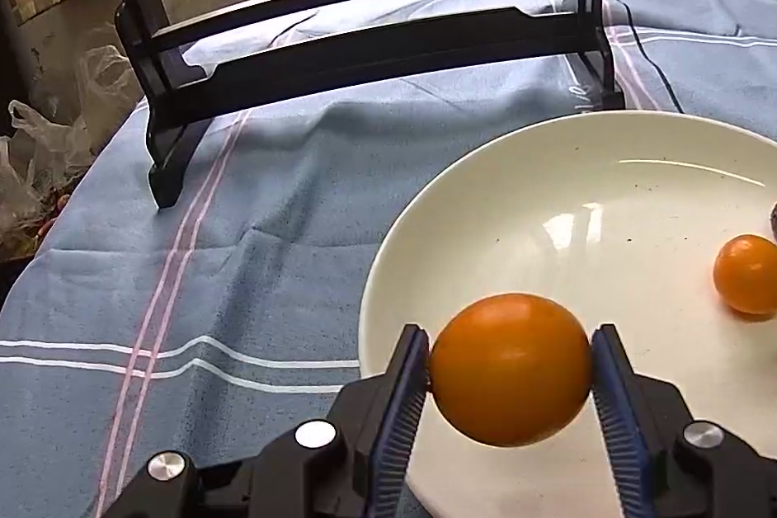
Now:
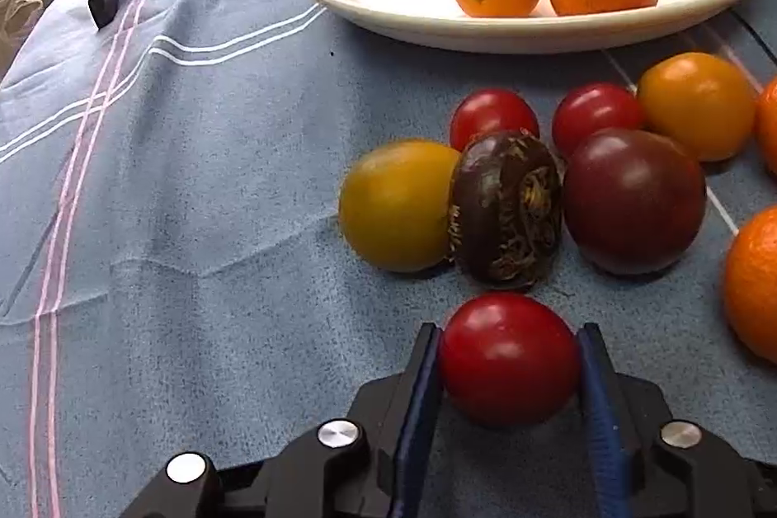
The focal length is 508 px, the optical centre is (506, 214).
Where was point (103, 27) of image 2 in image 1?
[163, 213]
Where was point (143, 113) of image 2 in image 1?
hidden
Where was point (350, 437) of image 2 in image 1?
on the gripper
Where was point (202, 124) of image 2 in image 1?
hidden
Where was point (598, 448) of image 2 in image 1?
on the gripper
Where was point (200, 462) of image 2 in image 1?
on the gripper
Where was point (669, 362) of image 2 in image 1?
out of view
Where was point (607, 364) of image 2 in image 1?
on the gripper
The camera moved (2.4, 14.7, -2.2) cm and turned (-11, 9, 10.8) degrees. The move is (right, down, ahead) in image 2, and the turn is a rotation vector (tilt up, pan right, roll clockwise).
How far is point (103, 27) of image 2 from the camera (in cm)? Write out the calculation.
In image 1: (163, 213)
Lens distortion: too large to triangulate
Estimated depth ≈ 29.1 cm
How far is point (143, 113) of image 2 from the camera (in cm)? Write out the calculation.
In image 1: hidden, so can't triangulate
Estimated depth ≈ 18.8 cm
